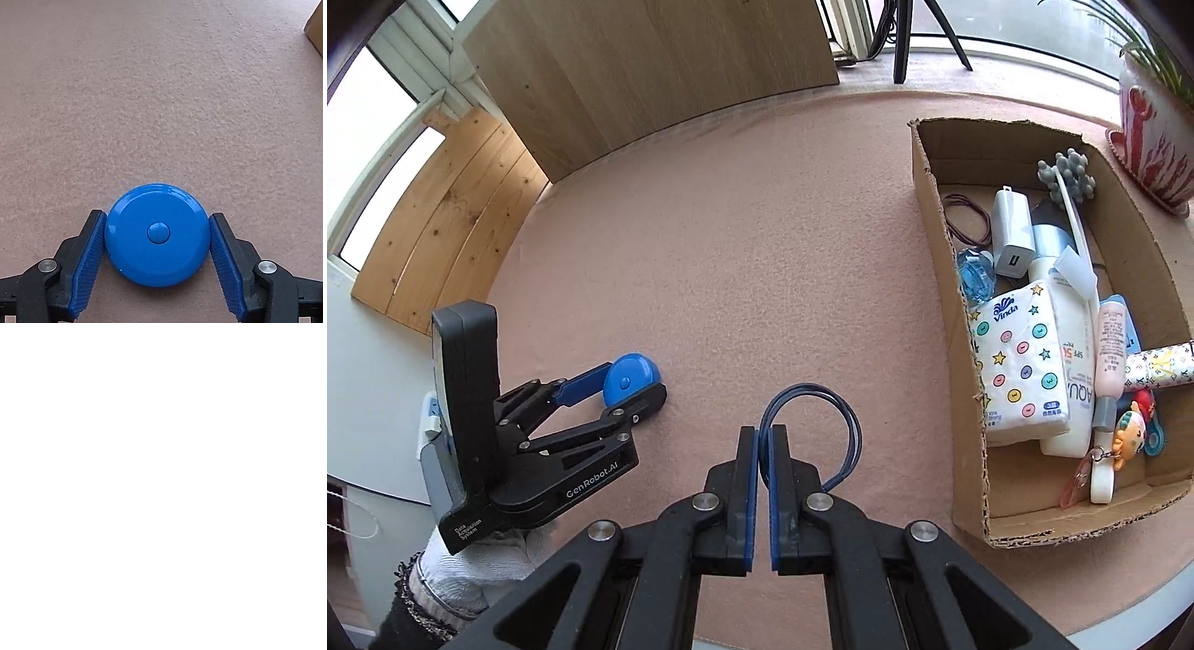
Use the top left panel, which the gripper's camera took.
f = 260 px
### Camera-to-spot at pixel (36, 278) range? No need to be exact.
about 3 in

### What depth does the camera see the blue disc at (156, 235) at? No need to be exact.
about 4 in

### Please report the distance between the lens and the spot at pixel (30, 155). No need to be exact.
about 5 in

